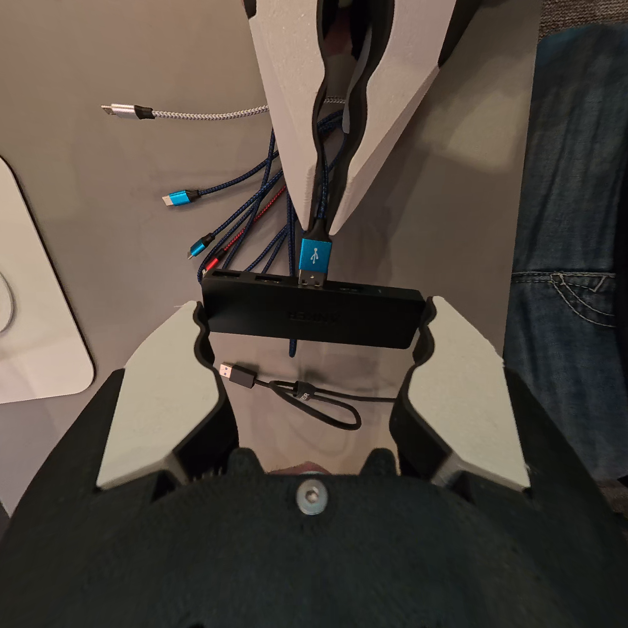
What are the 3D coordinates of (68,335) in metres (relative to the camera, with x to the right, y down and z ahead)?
(-0.234, 0.020, 0.251)

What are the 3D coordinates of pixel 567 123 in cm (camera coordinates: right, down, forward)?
(23.5, -17.6, 24.4)

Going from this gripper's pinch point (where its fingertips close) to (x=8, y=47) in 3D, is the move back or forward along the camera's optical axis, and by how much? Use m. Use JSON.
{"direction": "forward", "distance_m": 0.050}

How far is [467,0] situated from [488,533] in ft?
0.457

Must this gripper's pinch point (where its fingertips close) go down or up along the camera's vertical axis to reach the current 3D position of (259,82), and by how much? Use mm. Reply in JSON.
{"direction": "up", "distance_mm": 164}

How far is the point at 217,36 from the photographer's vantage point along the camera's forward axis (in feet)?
0.627

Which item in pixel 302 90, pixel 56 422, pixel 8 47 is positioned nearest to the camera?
pixel 302 90

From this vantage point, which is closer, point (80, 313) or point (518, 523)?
point (518, 523)

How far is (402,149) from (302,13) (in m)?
0.158

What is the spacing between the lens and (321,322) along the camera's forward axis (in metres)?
0.133

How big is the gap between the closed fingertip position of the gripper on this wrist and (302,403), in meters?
0.159

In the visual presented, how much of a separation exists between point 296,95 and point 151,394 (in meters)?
0.103

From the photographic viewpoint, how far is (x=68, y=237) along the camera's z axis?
0.230m

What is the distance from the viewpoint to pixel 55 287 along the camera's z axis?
0.239m

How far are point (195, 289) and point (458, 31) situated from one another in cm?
23.2

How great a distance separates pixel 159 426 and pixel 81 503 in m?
0.018

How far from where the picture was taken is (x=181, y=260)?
0.236 m

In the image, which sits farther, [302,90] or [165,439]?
[302,90]

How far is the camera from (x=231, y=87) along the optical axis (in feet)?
0.656

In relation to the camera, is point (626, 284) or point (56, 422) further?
point (56, 422)

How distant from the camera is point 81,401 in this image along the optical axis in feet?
0.905

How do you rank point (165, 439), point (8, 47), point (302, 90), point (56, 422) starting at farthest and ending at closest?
point (56, 422) > point (8, 47) > point (302, 90) > point (165, 439)

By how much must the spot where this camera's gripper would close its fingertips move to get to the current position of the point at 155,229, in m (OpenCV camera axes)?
(-0.137, -0.062, 0.086)

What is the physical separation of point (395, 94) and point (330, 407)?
257mm

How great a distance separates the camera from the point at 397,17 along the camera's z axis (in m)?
0.081

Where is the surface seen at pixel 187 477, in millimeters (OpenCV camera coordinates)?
(-30, 39, 63)

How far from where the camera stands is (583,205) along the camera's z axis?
24.4cm
